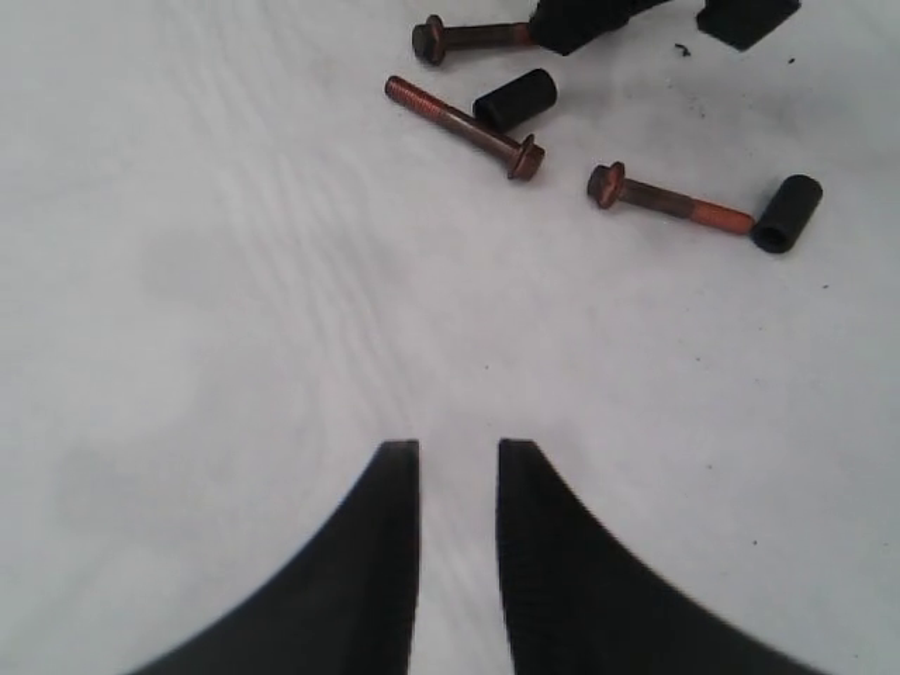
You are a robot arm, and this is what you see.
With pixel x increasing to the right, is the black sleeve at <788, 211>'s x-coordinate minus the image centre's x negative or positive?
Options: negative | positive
positive

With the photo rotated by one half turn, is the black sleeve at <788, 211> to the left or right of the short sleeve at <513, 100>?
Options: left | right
left

